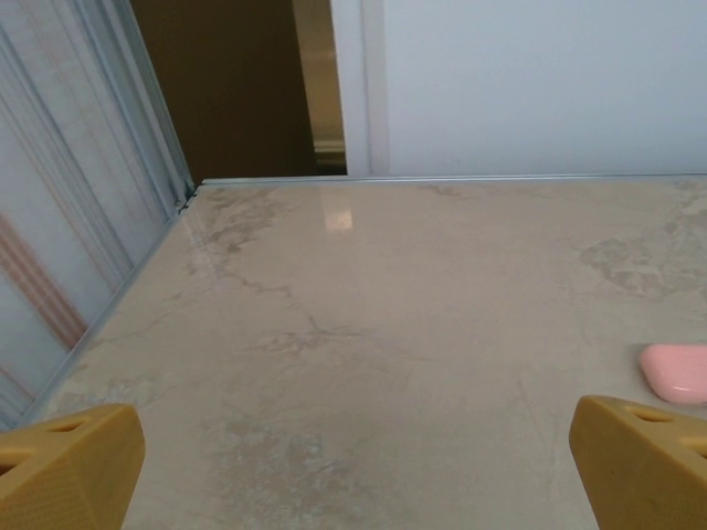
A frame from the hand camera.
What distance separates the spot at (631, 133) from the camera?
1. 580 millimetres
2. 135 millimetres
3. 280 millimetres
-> 1
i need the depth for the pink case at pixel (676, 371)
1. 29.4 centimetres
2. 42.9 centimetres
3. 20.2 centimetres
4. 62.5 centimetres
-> 1
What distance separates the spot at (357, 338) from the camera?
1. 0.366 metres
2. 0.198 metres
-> 1
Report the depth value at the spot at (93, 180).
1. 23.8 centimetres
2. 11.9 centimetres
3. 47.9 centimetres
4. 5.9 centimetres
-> 3
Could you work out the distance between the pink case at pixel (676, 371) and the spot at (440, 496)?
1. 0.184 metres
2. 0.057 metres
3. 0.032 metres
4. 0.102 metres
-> 1
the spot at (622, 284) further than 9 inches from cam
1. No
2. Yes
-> 2
